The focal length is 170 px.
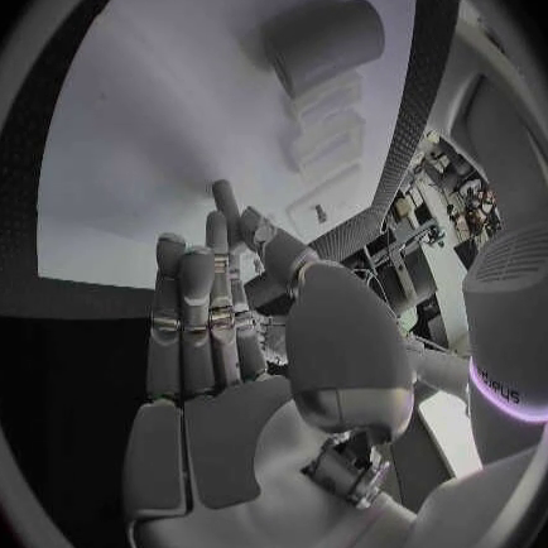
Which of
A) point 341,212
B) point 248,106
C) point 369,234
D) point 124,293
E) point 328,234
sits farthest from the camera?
point 369,234

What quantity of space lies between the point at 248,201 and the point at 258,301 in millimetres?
492

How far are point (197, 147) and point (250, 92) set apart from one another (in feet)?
0.147

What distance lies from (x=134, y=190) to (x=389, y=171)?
0.349 meters

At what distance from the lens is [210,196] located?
0.450 ft

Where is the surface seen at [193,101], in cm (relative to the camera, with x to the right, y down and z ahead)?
(-4.5, -7.9, 7.0)

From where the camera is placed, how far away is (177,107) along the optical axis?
68mm

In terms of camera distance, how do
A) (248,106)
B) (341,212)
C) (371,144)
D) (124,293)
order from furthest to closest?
(341,212) > (124,293) > (371,144) > (248,106)

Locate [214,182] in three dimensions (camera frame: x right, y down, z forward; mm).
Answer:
(-49, -61, 127)

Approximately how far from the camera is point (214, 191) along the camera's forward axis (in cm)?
12.2

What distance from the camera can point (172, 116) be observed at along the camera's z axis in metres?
0.070

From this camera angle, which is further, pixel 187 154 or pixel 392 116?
pixel 392 116

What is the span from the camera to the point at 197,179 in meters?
0.116

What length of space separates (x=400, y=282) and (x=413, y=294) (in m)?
0.138

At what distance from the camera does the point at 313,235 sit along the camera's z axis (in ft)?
1.096

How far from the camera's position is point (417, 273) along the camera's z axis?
113.8 cm

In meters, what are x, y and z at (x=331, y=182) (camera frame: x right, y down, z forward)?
(0.073, -0.093, 0.195)

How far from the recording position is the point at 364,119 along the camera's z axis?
12.6 cm

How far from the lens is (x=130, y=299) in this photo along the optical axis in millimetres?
228

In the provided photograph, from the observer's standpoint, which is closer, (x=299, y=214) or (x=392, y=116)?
(x=392, y=116)

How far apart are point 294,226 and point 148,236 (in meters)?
0.200

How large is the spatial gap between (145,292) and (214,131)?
24.2cm
